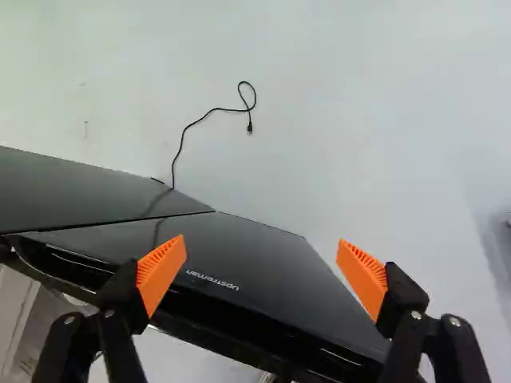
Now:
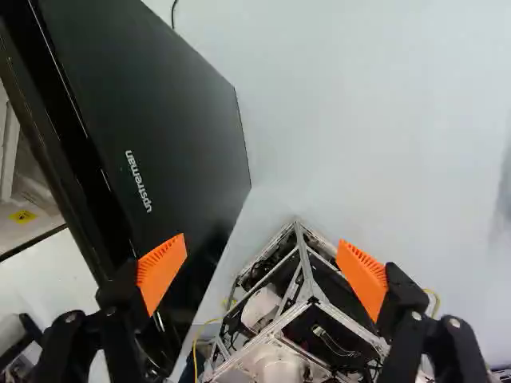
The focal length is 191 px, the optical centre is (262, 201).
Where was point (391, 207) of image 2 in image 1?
hidden
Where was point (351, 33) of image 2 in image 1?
[310, 165]
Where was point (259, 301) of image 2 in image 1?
out of view
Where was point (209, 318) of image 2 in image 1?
out of view
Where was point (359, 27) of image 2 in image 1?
[315, 160]
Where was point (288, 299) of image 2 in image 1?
out of view
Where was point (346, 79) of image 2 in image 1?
[313, 196]
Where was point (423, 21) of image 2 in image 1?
[363, 149]
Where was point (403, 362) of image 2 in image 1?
on the gripper
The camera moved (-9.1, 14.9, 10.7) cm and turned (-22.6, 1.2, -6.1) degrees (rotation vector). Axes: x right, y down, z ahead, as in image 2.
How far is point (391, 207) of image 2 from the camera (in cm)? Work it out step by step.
Match in image 1: hidden, so can't triangulate
Estimated depth ~ 102.0 cm
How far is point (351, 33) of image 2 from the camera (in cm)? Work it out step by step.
Match in image 1: (310, 165)
Lens distortion: too large to triangulate
Estimated depth ~ 76.2 cm
